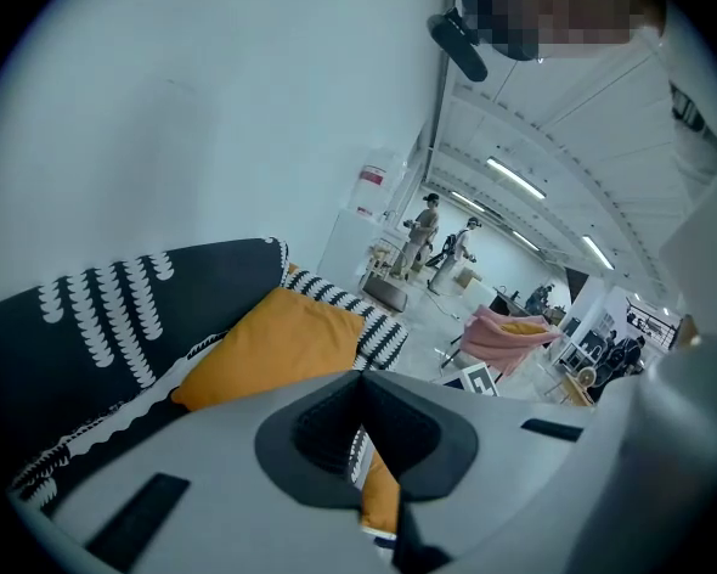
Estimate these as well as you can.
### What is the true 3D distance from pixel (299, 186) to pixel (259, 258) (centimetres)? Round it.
35 centimetres

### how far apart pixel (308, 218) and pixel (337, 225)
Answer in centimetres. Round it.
36 centimetres

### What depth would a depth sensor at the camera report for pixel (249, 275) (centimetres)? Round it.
57 centimetres

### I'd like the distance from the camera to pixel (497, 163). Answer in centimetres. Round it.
210 centimetres

